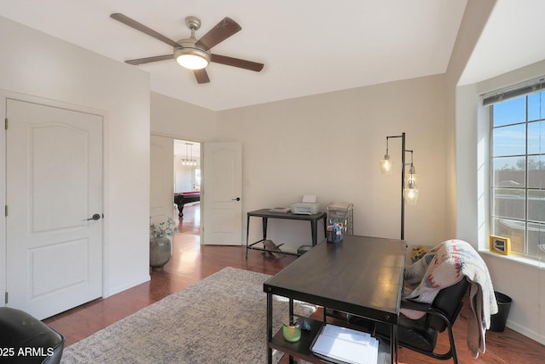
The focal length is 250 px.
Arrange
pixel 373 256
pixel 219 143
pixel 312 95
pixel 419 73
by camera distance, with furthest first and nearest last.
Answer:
1. pixel 219 143
2. pixel 312 95
3. pixel 419 73
4. pixel 373 256

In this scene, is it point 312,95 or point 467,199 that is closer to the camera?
point 467,199

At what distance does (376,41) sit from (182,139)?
3.48 meters

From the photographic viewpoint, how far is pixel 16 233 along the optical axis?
2215 mm

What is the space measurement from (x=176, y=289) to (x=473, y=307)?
112 inches

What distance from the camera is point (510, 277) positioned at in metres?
2.16

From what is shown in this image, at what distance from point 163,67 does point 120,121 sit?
2.84 feet

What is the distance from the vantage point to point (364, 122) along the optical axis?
3.74 metres

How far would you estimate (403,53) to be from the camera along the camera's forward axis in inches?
107

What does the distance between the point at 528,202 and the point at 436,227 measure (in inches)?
50.5

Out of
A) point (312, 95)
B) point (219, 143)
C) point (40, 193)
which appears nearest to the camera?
point (40, 193)

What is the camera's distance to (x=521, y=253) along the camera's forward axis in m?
2.18

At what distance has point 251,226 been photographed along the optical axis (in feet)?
15.7

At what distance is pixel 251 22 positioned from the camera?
2180mm

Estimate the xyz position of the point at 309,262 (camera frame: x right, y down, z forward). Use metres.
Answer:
(0.27, 0.59, 1.84)

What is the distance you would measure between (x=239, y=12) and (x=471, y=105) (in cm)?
235

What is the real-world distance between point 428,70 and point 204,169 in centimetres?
399

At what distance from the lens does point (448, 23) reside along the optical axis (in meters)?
2.16

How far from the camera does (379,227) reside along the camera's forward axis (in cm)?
366

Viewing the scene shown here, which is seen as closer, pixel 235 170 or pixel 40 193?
pixel 40 193

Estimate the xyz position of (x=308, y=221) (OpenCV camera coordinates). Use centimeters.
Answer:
(61, 66, 418)

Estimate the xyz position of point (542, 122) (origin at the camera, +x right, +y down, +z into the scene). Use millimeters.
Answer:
(2201, -485, 1998)

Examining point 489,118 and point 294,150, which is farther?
point 294,150
